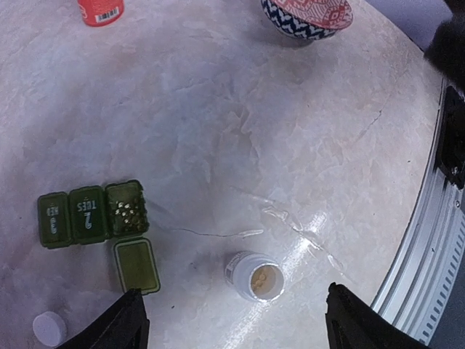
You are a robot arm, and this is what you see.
Relative to where the hand is now, is the white bottle at (x=256, y=275) left or right?
a) left
b) right
b)
Relative to where the hand is now, is the white round cap at (x=49, y=326) left or right?
a) left
b) right
a)
Up or down in the image to point at the white round cap at (x=49, y=326)?
a) down
b) up
a)
Along the approach direction, how far is the white bottle at (x=256, y=275) past the fingertips?
a) 0.9 in
b) 3.8 in
c) 1.9 in
d) 7.7 in
c)
i need the depth for the white round cap at (x=49, y=326)
a) 19.0 in
b) 10.6 in
c) 34.0 in
d) 5.9 in
d)
